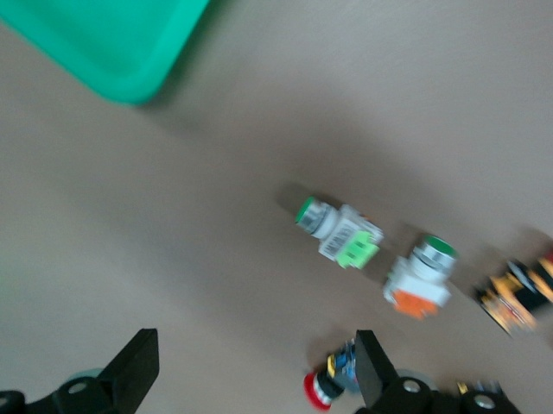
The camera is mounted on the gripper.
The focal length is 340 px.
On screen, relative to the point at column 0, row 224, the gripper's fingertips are lower.
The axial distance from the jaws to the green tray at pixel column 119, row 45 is 9 centimeters.
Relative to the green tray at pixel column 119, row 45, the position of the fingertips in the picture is lower.
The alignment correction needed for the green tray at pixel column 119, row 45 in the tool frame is 11 centimeters to the left and 18 centimeters up.
